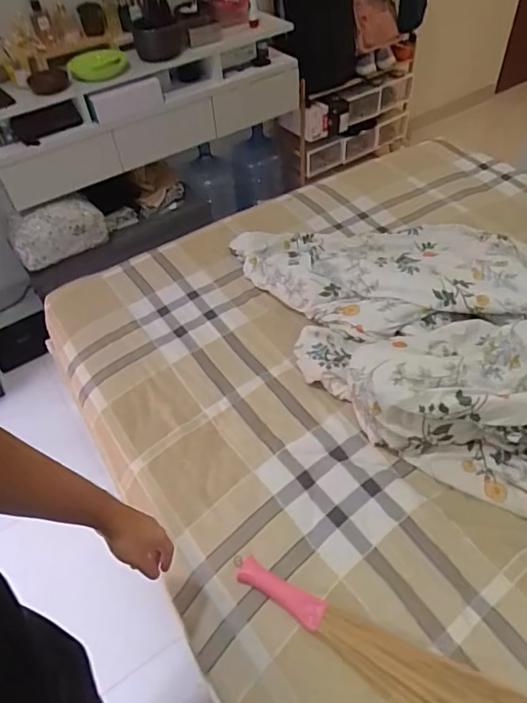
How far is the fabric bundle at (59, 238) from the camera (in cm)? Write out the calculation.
Edge pixels: (13, 249), (101, 212)
Real span ≈ 33.0 cm
Apparent span = √((101 − 13)² + (249 − 212)²) = 95 px
Focal length ≈ 500 px
Distance = focal length × real span ÷ apparent span = 500 × 33.0 ÷ 95 = 173.7 cm
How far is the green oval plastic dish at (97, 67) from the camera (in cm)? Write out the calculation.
Edge pixels: (68, 72), (127, 59)
Real span ≈ 19.1 cm
Apparent span = √((127 − 68)² + (72 − 59)²) = 60 px
Distance = focal length × real span ÷ apparent span = 500 × 19.1 ÷ 60 = 159.2 cm
